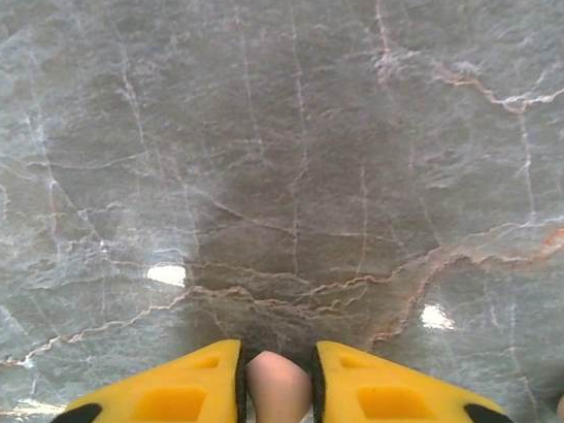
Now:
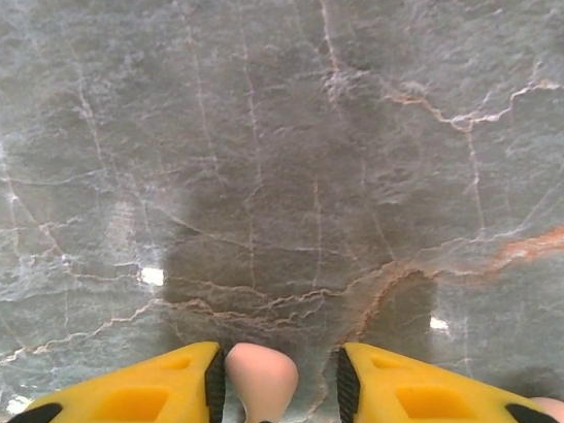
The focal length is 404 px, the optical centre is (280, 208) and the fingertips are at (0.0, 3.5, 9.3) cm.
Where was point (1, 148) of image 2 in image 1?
[42, 131]
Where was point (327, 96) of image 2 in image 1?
[377, 77]
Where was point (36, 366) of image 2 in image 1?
[71, 355]
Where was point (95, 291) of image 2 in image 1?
[133, 278]
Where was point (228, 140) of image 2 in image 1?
[274, 123]
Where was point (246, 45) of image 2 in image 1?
[296, 25]
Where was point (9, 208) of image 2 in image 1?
[48, 193]
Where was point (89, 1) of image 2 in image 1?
out of view
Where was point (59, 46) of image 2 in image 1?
[103, 27]
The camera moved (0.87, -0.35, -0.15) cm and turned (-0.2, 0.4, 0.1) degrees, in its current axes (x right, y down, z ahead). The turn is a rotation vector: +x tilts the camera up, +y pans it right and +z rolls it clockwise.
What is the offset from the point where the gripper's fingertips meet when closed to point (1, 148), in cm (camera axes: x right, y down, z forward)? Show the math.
In image 1: (42, 131)
Lens distortion: small
With the camera's turn undone = (42, 131) rotated by (0.2, -0.4, -0.1) degrees = (38, 130)
Shift in x = 38 - 1 = 37 px
Pixels from centre = 38 - 280 = -242 px
Depth = (focal length * move right - pixels from centre * move ahead) / shift = (404 * 0.87 - (-242) * (-0.15)) / 37 = (351.48 - 36.3) / 37 = 315.18 / 37 = 8.5 cm
Right of the camera = (x - centre x) * depth / focal length = (1 - 280) * 8.5 / 404 = -5.9 cm
Down from the camera = (y - centre y) * depth / focal length = (148 - 208) * 8.5 / 404 = -1.3 cm
From the fingertips = (right, down, depth) - fingertips = (-5.9, -1.3, 8.5) - (0.0, 3.5, 9.3) = (-5.9, -4.8, -0.8) cm
Between the fingers? no
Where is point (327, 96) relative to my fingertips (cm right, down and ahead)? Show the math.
In image 1: (377, 77)
Lens distortion: small
With the camera's turn undone = (377, 77) rotated by (0.2, -0.4, -0.1) degrees = (374, 75)
Shift in x = 374 - 327 = 47 px
Pixels from centre = 374 - 280 = 94 px
Depth = (focal length * move right - pixels from centre * move ahead) / shift = (404 * 0.87 - 94 * (-0.15)) / 47 = (351.48 - (-14.1)) / 47 = 365.58 / 47 = 7.8 cm
Right of the camera = (x - centre x) * depth / focal length = (327 - 280) * 7.8 / 404 = 0.9 cm
Down from the camera = (y - centre y) * depth / focal length = (96 - 208) * 7.8 / 404 = -2.2 cm
From the fingertips = (right, down, depth) - fingertips = (0.9, -2.2, 7.8) - (0.0, 3.5, 9.3) = (0.9, -5.7, -1.5) cm
Between the fingers? no
